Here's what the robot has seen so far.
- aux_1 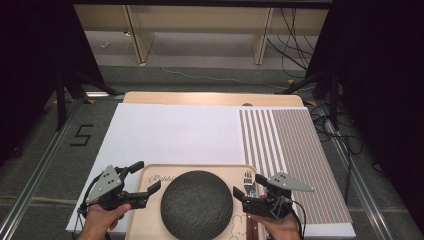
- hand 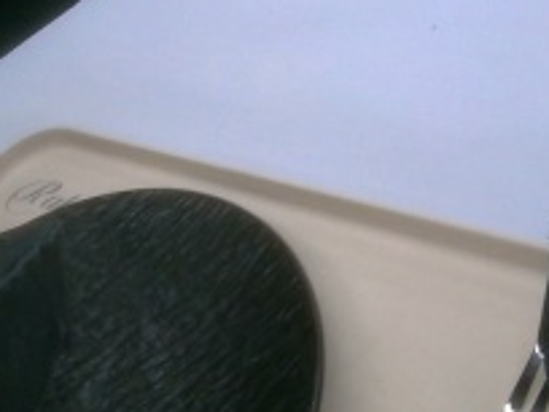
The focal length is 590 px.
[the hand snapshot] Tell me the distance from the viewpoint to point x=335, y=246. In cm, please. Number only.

27

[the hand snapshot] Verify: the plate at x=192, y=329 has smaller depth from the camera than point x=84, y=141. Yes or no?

yes

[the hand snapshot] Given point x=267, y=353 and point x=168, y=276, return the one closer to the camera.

point x=267, y=353

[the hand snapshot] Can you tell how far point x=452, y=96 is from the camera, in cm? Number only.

33

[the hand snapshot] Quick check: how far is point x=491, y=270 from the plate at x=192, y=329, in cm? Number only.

12

